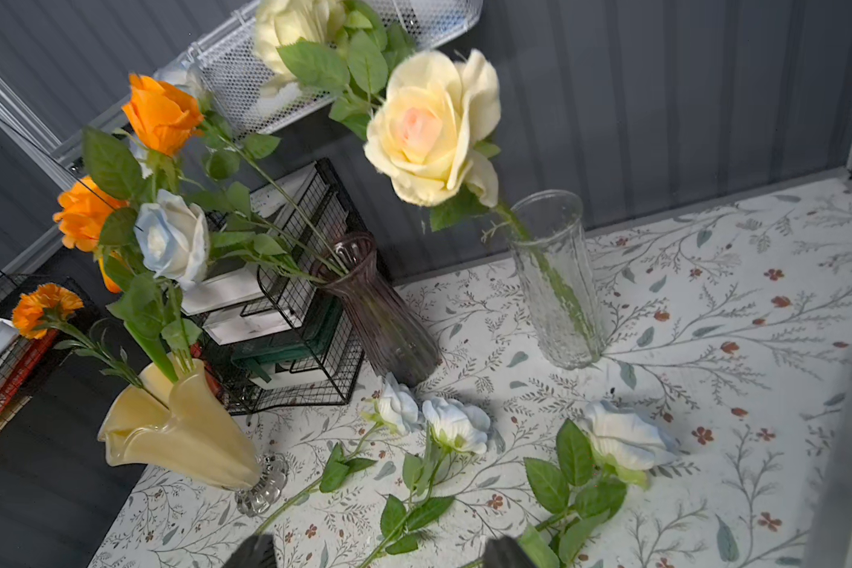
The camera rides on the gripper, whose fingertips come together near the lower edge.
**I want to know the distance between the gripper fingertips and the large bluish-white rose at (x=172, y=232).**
34.6 centimetres

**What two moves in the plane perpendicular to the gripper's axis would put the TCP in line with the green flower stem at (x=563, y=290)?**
right: 18.7 centimetres, down: 7.2 centimetres

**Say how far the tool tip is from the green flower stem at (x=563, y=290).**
39.0 centimetres

